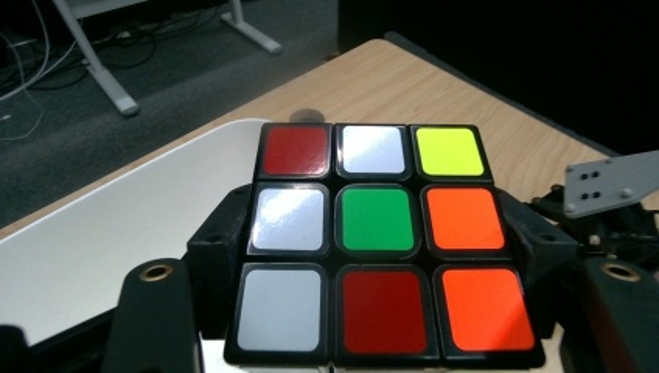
**how far away is the cube near (375,233) from the surface at (159,114)
Use inches. Leave out the unit.**
61.3

**Estimate how far from the lens the surface at (311,101) is. Use inches. Leave out the unit.**
19.4

**Taking 36 inches as the threshold, is the surface at (75,104) beyond it from the camera?**
yes

**Depth reading at the cube near (375,233), in inches? Leave out the unit.**
3.0

